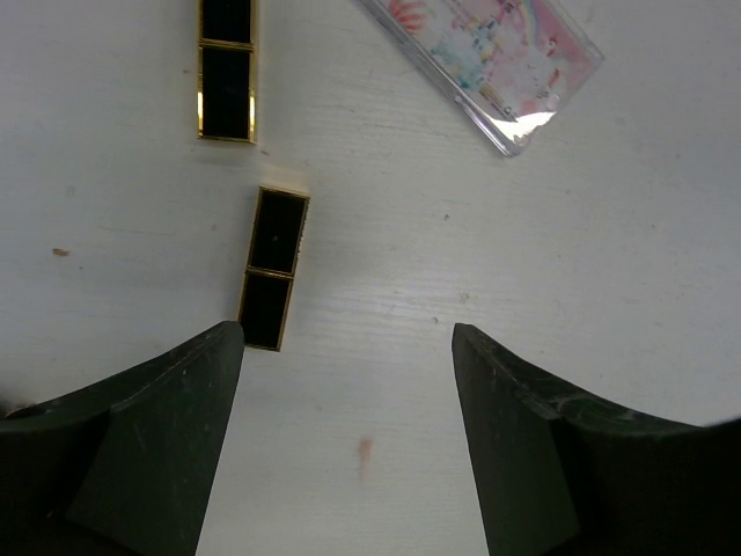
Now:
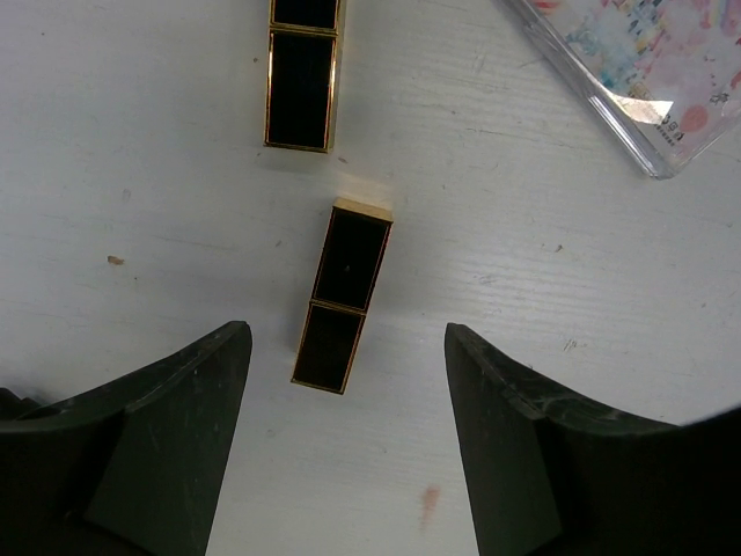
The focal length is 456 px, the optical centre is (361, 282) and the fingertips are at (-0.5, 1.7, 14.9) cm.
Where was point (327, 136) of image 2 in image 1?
[251, 129]
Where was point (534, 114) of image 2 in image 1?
[415, 111]
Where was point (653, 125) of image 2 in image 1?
[501, 116]
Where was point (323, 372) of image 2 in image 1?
[261, 333]
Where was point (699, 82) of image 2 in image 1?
[527, 84]
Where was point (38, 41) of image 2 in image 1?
out of view
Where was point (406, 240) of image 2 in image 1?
[323, 217]
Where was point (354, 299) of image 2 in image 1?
[283, 265]
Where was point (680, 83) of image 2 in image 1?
[514, 85]
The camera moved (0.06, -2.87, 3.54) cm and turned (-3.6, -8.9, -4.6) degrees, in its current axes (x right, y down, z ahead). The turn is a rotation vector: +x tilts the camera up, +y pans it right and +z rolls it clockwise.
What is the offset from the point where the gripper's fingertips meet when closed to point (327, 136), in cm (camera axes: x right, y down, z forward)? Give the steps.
In image 1: (251, 129)
Lens distortion: small
Corrected for the turn = (251, 129) rotated by (3.6, 8.9, 4.6) degrees = (336, 95)
Parallax in y = 95 − 136 = -41 px
Pixels from centre = 95 − 282 = -187 px
Depth = (focal length × move down − pixels from centre × move ahead) / parallax = (456 × (-2.87) − (-187) × 3.54) / (-41) = (-1308.72 − (-661.98)) / (-41) = -646.74 / (-41) = 15.8 cm
Right of the camera = (x − centre x) × depth / focal length = (327 − 361) × 15.8 / 456 = -1.2 cm
Down from the camera = (y − centre y) × depth / focal length = (136 − 282) × 15.8 / 456 = -5.1 cm
From the fingertips = (right, down, depth) − fingertips = (-1.2, -5.1, 15.8) − (-0.5, 1.7, 14.9) = (-0.7, -6.8, 0.9) cm
If I closed now, would that point be between the fingertips? no
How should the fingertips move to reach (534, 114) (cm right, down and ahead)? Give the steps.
In image 1: (415, 111)
Lens distortion: small
Corrected for the turn = (415, 111) rotated by (3.6, 8.9, 4.6) degrees = (507, 79)
Parallax in y = 79 − 114 = -35 px
Pixels from centre = 79 − 282 = -203 px
Depth = (focal length × move down − pixels from centre × move ahead) / parallax = (456 × (-2.87) − (-203) × 3.54) / (-35) = (-1308.72 − (-718.62)) / (-35) = -590.1 / (-35) = 16.9 cm
Right of the camera = (x − centre x) × depth / focal length = (534 − 361) × 16.9 / 456 = 6.4 cm
Down from the camera = (y − centre y) × depth / focal length = (114 − 282) × 16.9 / 456 = -6.2 cm
From the fingertips = (right, down, depth) − fingertips = (6.4, -6.2, 16.9) − (-0.5, 1.7, 14.9) = (6.9, -7.9, 2.0) cm
If I closed now, would that point be between the fingertips? no
